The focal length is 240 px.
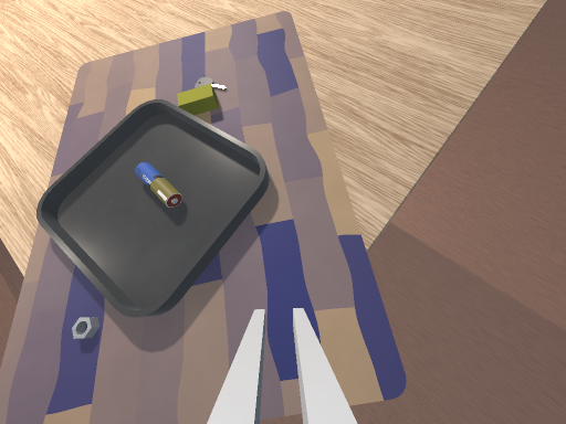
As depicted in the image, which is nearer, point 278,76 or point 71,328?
point 71,328

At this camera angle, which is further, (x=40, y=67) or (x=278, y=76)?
(x=40, y=67)

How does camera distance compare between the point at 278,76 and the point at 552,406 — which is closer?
the point at 278,76

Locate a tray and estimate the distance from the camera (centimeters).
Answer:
(136, 222), 28.4 centimeters

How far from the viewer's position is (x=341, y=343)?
0.21m

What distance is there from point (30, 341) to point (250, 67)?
1.437ft

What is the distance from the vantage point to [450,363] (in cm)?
91.3

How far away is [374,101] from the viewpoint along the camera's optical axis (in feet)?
1.01

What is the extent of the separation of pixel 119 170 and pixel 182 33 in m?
0.29

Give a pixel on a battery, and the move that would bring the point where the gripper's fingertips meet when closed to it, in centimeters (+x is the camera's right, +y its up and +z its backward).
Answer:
(158, 184), offset (-14.3, 8.1, -16.2)

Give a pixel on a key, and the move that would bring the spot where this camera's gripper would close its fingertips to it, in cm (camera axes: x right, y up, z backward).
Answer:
[208, 80], offset (-11.3, 25.3, -25.0)

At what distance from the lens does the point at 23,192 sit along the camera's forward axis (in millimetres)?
332

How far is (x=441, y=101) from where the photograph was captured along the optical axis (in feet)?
0.97

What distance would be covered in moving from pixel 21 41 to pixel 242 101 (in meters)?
0.55

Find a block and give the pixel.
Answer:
(198, 99)

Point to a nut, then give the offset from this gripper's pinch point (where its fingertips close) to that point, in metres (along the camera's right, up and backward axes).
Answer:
(81, 327), offset (-0.207, -0.070, -0.131)

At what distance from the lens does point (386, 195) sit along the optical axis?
25.8cm

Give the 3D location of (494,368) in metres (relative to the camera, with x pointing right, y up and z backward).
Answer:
(0.801, -0.592, -0.890)

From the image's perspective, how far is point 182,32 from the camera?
426 millimetres

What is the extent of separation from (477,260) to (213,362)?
4.045ft

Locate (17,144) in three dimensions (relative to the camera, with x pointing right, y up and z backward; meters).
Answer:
(-0.421, 0.108, -0.372)

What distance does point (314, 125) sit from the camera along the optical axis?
307 mm
